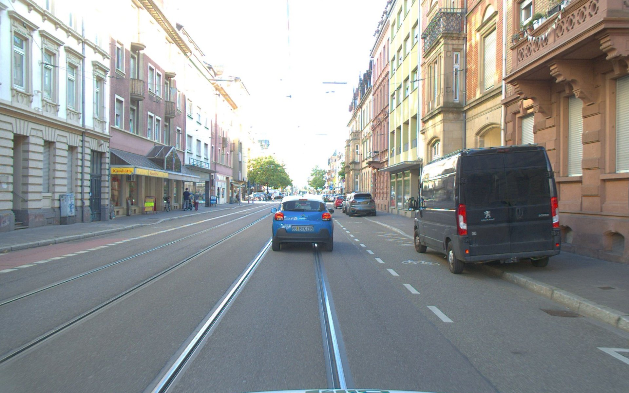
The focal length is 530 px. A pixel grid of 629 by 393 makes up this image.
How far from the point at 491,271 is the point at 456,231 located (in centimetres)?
163

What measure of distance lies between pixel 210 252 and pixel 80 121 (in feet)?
50.7

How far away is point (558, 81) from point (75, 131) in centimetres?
2112

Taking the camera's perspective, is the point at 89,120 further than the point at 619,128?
Yes

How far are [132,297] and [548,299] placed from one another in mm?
6467

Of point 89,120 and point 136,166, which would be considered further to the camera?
point 136,166

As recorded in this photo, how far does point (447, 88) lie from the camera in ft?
77.0

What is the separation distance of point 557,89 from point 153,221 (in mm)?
21721

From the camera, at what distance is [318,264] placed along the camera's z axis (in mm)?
11624

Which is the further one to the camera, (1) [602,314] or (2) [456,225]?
(2) [456,225]

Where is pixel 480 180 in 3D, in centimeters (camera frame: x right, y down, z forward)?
(321, -24, 1056)

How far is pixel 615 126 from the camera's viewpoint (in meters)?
12.2

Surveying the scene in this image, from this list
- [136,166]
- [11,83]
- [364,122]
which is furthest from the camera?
[364,122]

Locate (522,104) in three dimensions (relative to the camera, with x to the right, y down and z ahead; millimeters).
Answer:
(6582, -2732, 17143)

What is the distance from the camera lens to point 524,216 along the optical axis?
34.2 feet

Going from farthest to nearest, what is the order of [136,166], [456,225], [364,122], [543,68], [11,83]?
[364,122] → [136,166] → [11,83] → [543,68] → [456,225]

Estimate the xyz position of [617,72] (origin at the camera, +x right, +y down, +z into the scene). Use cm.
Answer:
(660, -255, 1170)

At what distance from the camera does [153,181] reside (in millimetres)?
38913

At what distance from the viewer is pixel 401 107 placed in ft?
126

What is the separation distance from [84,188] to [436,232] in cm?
1931

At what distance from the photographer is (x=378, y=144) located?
53082 mm

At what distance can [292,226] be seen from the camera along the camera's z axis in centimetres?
1382

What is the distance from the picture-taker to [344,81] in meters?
35.7
